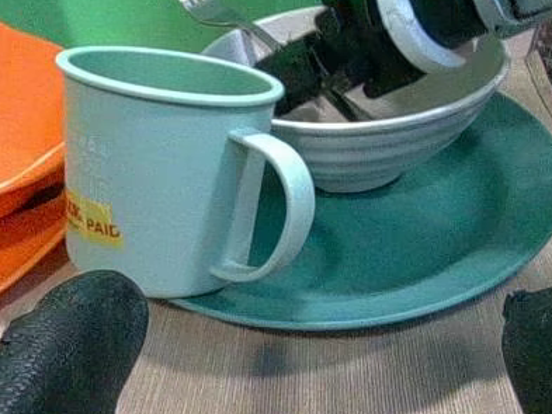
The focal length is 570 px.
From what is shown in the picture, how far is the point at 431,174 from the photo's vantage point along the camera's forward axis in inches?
12.08

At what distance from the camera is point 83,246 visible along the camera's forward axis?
21.3 centimetres

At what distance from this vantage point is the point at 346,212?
29.1 centimetres

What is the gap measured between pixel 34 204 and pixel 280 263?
0.184m

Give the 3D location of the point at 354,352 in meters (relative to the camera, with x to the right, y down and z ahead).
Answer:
(0.032, 0.059, 0.227)

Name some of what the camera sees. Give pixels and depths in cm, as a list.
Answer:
- mug [172, 171]: 19.1 cm

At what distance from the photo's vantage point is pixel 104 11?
1.426ft

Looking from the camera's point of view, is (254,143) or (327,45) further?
(327,45)

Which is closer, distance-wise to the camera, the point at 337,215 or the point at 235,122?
the point at 235,122

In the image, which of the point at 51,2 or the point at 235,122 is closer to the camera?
the point at 235,122

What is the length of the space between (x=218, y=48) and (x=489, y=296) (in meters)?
0.200

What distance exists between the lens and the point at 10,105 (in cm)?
36.5

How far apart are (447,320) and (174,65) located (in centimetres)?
15.6

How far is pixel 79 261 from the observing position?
0.714 ft

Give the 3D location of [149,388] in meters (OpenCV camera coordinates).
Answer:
(-0.050, 0.072, 0.221)

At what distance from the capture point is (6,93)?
367 millimetres

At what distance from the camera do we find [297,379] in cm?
22.0

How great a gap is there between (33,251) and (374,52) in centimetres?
18.6
